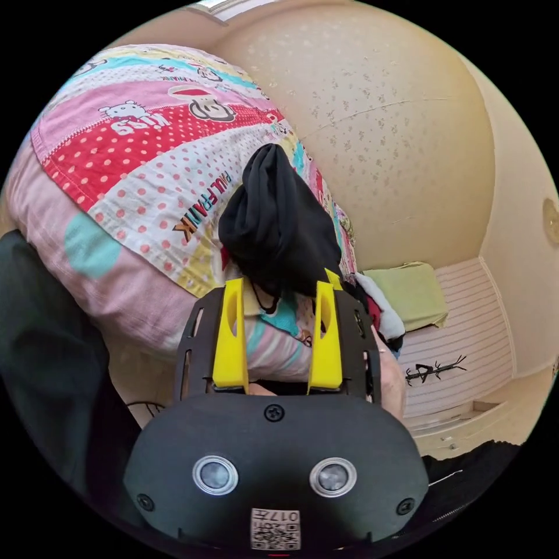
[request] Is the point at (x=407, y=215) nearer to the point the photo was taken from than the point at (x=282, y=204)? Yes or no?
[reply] no
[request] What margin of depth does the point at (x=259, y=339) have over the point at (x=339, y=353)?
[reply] 144 mm
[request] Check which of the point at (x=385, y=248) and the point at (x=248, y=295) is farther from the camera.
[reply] the point at (x=385, y=248)
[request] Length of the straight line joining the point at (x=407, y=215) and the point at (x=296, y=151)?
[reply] 1467 mm
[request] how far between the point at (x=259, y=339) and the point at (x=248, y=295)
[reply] 64 mm
